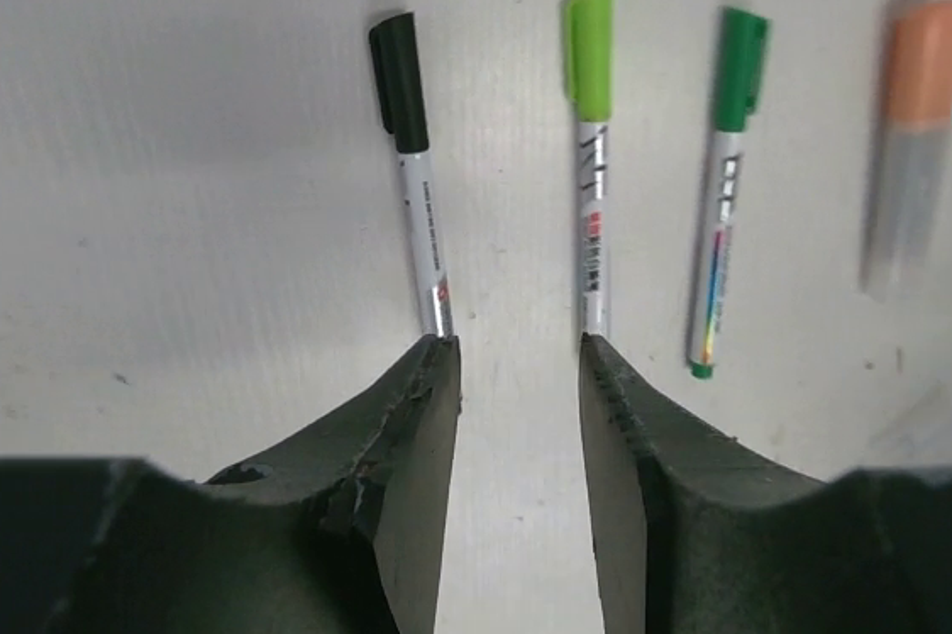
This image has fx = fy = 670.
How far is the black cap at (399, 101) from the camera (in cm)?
19.9
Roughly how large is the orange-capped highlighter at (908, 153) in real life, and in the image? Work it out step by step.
Real size ≈ 12.0 cm
Edge pixels: (882, 299), (936, 1)
Apparent size = √((936 - 882)² + (299 - 1)²) = 303 px
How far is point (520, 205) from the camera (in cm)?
23.6
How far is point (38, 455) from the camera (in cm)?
22.3
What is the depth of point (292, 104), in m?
0.207
